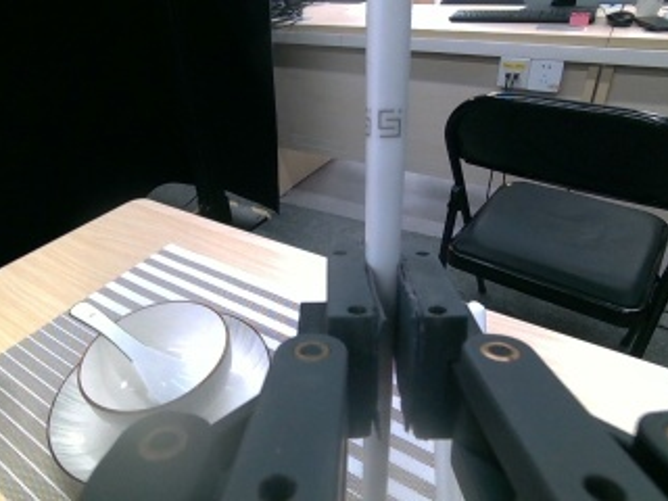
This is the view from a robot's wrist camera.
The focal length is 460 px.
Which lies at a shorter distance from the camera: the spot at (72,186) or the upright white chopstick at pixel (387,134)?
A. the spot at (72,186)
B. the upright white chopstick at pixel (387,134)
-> B.
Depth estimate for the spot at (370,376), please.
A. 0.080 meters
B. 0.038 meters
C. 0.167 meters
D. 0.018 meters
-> A.
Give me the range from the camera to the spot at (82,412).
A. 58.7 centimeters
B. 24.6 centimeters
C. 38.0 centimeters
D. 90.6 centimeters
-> C.
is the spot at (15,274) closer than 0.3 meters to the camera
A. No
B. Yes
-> A.
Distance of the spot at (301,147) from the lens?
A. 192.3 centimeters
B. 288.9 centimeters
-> A.
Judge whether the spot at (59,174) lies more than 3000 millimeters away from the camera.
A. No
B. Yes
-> A.
